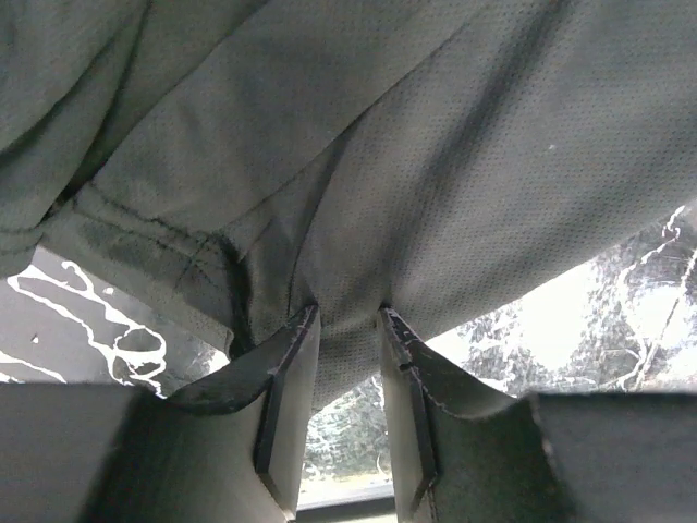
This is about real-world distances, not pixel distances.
The spot at pixel (x=104, y=344) and the spot at pixel (x=657, y=195) sit about 7.3 inches from each other.
Straight-line distance, the spot at pixel (x=630, y=241) to the spot at pixel (x=502, y=116): 2.8 inches.
Measured from the camera, the spot at pixel (x=431, y=145) is 4.5 inches away.
Seen from the camera, the spot at pixel (x=105, y=252) lies at a depth of 4.7 inches.
The distance of the spot at pixel (x=75, y=301) from the spot at pixel (x=105, y=252) is about 1.3 inches.
Depth comparison of the spot at pixel (x=657, y=195) and the spot at pixel (x=630, y=241): the farther is the spot at pixel (x=630, y=241).
The depth of the spot at pixel (x=75, y=301) is 5.5 inches.
In terms of distance to the camera, between the spot at pixel (x=104, y=344) and the spot at pixel (x=502, y=116) the larger belongs to the spot at pixel (x=104, y=344).
